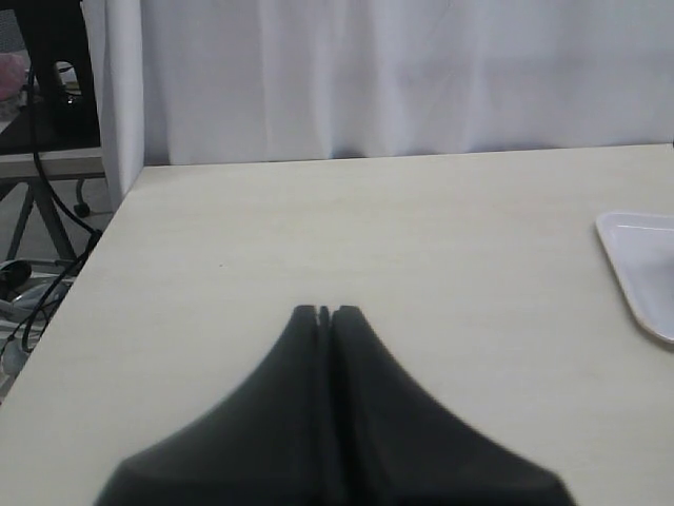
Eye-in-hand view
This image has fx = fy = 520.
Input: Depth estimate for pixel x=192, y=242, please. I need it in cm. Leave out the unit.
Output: 50.3
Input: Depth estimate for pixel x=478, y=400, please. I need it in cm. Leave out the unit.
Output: 33.4
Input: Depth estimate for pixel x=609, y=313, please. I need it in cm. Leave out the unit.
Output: 39.4
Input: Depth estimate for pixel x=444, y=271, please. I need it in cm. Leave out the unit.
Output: 44.8
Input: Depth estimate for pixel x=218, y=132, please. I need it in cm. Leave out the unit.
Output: 62.5
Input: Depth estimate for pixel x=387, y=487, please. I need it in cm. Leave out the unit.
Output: 4.8
